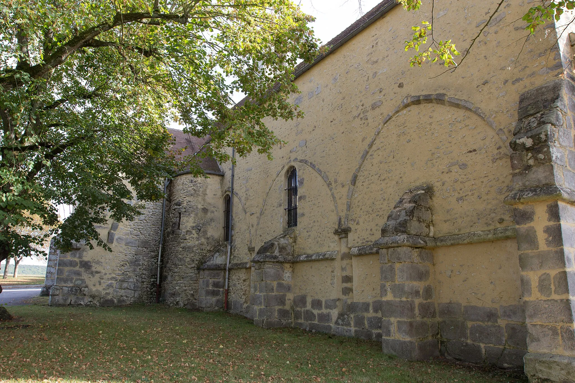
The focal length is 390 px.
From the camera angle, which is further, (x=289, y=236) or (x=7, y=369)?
(x=289, y=236)

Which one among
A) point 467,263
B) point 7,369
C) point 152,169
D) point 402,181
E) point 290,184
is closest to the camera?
point 7,369

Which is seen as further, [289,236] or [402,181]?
[289,236]

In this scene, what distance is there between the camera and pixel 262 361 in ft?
20.2

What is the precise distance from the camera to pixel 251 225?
499 inches

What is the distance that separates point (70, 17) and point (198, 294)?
973 centimetres

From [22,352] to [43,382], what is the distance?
1.99 metres

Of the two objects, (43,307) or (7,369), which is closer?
(7,369)

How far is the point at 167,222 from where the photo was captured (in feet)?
51.6

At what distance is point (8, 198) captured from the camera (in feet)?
18.8

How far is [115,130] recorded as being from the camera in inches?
328

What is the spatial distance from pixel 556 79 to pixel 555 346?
3.44 metres

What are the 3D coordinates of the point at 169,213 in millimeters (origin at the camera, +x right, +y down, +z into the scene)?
(-4734, 869, 15680)

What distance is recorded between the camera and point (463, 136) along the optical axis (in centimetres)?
652

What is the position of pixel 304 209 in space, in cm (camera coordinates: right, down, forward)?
(45, 48, 1023)

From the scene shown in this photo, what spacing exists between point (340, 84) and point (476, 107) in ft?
13.2

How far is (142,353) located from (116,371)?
3.79ft

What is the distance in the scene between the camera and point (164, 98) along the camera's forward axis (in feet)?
29.2

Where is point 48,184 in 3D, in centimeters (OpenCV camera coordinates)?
(-510, -15, 833)

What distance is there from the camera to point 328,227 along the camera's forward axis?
30.5 ft

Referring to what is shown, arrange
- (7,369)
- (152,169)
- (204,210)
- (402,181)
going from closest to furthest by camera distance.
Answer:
(7,369) → (402,181) → (152,169) → (204,210)

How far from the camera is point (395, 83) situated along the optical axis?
26.4 ft

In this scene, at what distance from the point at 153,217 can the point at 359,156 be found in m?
10.0
